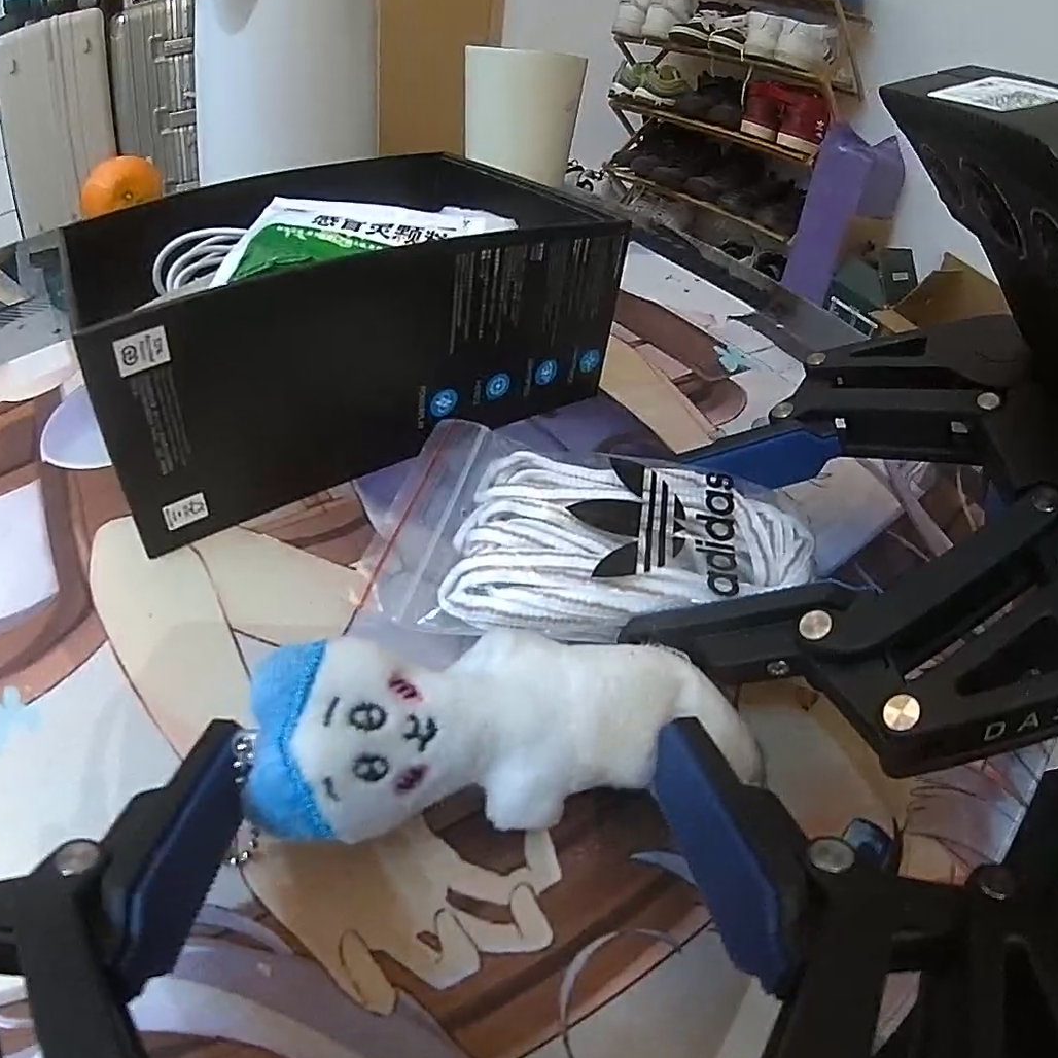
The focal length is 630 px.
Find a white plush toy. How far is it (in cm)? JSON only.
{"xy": [360, 740], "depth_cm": 10.2}
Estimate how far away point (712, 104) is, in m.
1.213
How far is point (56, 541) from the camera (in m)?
0.174
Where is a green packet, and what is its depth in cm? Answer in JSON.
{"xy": [281, 243], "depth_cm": 19.4}
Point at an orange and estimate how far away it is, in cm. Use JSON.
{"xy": [120, 183], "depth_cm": 34.6}
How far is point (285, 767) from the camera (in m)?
0.100
